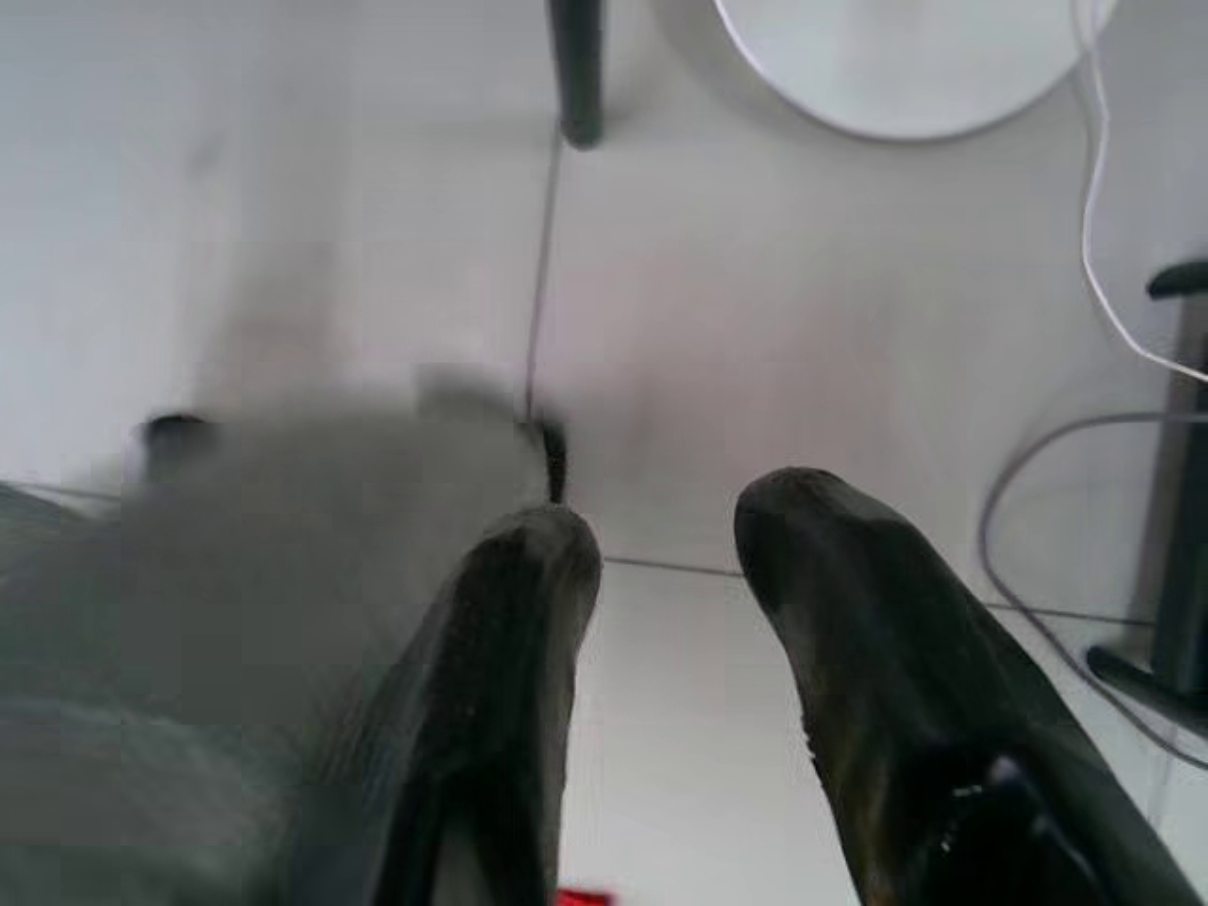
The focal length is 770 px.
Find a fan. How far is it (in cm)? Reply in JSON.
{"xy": [908, 57], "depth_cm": 58.1}
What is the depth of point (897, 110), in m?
0.581
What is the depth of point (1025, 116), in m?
0.592
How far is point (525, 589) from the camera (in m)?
0.071
